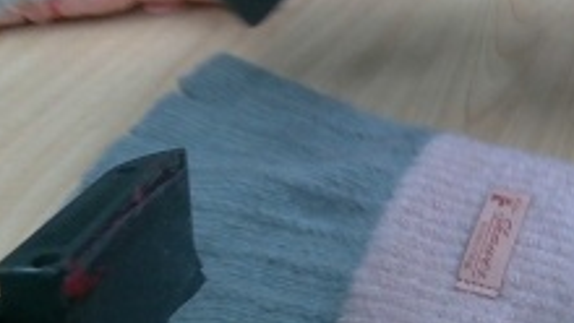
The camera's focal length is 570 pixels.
I'd like the distance from the camera to the point at (x=212, y=45).
Answer: Approx. 10.4 inches.
i need the depth for the point at (x=27, y=87)
Answer: Approx. 10.1 inches.
From the camera's point of view, is the point at (x=223, y=230) more than 9 inches away?
Answer: No.
Is the point at (x=1, y=233) farther from the camera than the point at (x=87, y=251)?
Answer: Yes.
Between the point at (x=144, y=121) and the point at (x=11, y=40), which is further from where the shot was taken?
Answer: The point at (x=11, y=40).
